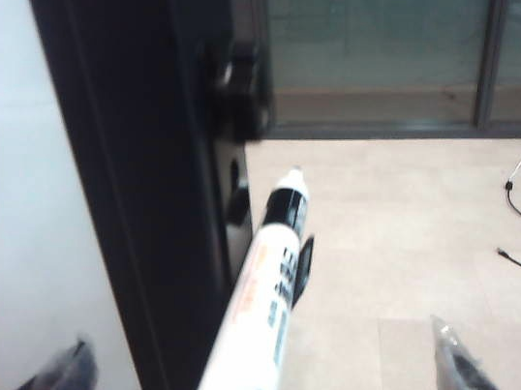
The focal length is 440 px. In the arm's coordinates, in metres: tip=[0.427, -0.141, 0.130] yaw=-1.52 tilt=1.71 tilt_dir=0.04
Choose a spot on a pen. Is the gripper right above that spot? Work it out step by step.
Pen: at (264, 304)
Going straight down, the gripper lands at: (262, 346)
Error right in the image ≈ 0.000 m
Error up in the image ≈ 0.010 m
Image right, in the arm's axes = (cos(yaw), sin(yaw)) = (cos(-1.52), sin(-1.52)) = (0.051, -0.999)
Image up, in the arm's axes = (-sin(yaw), cos(yaw)) = (0.999, 0.051)
Move = error right · image right + error up · image up = 0.000 · (0.051, -0.999) + 0.010 · (0.999, 0.051) = (0.010, 0.001) m
New position = tip + move = (0.427, -0.141) + (0.010, 0.001) = (0.437, -0.140) m
Length of the move = √(0.010² + 0.001²) = 0.010 m
Lined up (within 0.02 m)? 0.010 < 0.02, so yes
